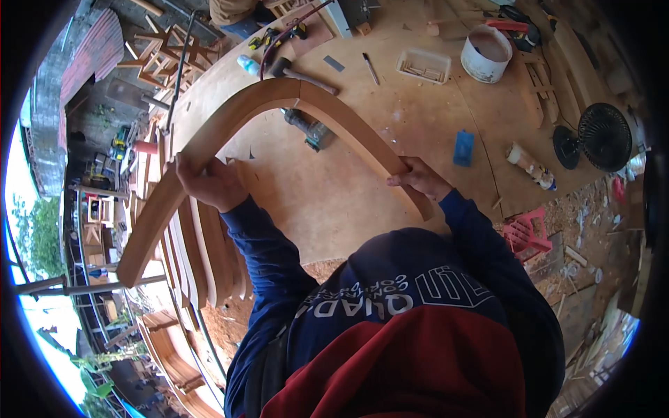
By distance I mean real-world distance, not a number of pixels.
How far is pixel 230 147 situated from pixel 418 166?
778mm

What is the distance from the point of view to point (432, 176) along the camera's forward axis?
0.404 metres

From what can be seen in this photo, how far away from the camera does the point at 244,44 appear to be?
895 mm

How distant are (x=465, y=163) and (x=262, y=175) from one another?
0.688m

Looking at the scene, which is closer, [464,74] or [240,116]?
[240,116]

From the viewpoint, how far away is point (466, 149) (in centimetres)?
46.8

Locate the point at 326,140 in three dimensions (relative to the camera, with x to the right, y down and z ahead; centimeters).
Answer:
(-1.5, -19.0, 66.2)

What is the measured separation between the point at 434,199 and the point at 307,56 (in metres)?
0.711

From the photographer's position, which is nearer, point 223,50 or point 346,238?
point 346,238

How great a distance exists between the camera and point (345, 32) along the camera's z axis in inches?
23.64

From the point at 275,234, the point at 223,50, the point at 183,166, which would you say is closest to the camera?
the point at 183,166

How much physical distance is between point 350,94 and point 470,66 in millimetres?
409

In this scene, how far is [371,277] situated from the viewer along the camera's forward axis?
301mm

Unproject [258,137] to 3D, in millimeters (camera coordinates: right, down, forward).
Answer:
(-293, -254, 803)

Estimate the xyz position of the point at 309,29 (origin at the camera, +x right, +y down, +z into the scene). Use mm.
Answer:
(-94, -744, 705)

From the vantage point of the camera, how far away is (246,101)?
1.057 ft

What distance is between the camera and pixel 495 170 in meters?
0.469

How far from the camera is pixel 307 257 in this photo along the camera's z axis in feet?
2.306

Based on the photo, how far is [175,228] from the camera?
0.591 meters

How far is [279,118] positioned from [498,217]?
0.812m

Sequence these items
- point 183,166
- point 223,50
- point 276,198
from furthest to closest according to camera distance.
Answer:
point 223,50 > point 276,198 > point 183,166

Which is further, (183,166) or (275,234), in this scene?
(275,234)

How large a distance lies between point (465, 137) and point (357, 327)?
52.7cm
